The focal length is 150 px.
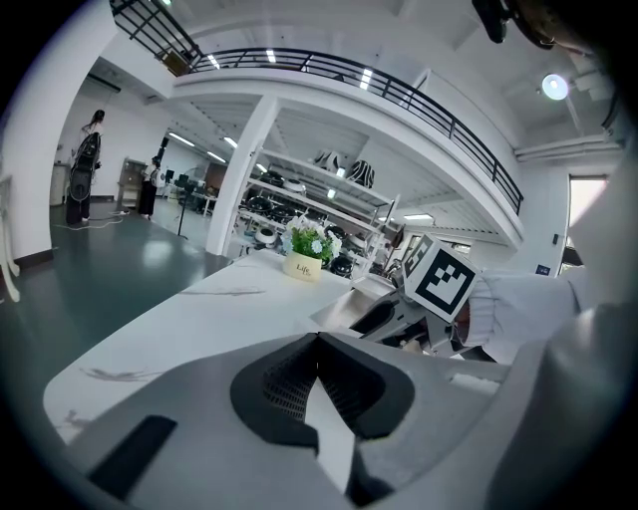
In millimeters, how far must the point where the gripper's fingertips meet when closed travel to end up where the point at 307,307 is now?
231

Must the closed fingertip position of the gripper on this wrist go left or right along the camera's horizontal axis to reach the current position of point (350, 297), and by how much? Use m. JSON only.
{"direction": "right", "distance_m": 0.066}

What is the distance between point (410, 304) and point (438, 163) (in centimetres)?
243.2

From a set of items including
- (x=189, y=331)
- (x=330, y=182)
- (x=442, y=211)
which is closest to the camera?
(x=189, y=331)

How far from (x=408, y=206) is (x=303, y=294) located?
4.321m

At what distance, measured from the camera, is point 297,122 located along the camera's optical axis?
2.252 m

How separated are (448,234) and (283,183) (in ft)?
15.939

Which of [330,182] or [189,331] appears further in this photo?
[330,182]

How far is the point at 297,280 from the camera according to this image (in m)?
0.450

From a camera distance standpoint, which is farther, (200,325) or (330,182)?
(330,182)

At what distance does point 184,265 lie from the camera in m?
1.404

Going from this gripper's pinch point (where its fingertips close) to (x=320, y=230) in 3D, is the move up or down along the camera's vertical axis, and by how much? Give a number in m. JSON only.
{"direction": "up", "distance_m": 0.131}

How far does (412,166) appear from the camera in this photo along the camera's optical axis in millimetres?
2169

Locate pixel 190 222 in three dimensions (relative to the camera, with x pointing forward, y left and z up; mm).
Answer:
(3559, 3677, 975)

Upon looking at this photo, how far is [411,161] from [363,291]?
2814 mm

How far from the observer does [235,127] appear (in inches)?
111.73

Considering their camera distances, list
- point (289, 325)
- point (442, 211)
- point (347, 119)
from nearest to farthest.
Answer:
point (289, 325)
point (347, 119)
point (442, 211)

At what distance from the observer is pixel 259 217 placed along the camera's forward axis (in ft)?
6.043

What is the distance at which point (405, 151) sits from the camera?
5.394 feet

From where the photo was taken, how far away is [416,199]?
3258 millimetres

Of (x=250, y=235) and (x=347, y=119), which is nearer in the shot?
(x=347, y=119)

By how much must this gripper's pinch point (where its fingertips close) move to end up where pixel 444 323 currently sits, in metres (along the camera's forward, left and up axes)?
(0.020, -0.131, -0.021)

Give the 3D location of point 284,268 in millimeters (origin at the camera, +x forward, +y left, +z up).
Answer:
(468, 106, -39)

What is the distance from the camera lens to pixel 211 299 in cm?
22.8

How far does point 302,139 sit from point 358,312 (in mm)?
3760

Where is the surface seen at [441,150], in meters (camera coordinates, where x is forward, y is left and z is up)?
(1.479, -1.695, 1.456)

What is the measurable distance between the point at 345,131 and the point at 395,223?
3.624 meters
